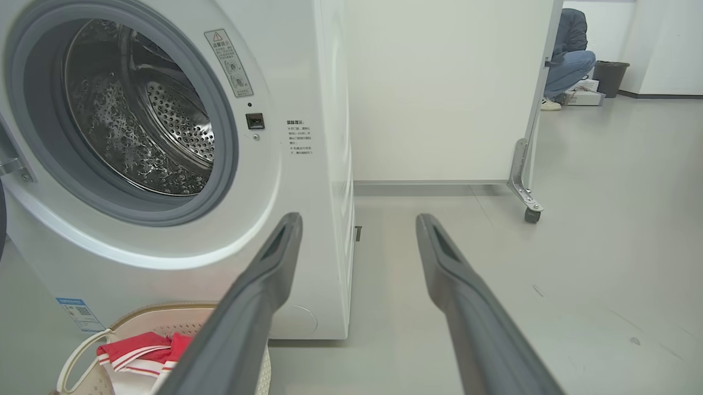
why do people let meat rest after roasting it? resting helps the meat hold on to its juices when you slice it.
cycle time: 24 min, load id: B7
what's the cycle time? the cycle time is 24 minutes.
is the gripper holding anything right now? no, nothing between its fingers
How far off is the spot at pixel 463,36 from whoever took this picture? Approx. 74.0 centimeters
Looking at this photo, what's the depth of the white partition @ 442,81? Approx. 79.8 centimeters
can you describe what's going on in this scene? a white front-loading washer stands open on the left, with a basket holding some red and white fabric below it. two gripper fingers reach in from the bottom over a pale grey floor. behind them there's a white panel on a wheeled stand, and someone is partly visible crouching or sitting low in the background.
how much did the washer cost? can't tell from the photo
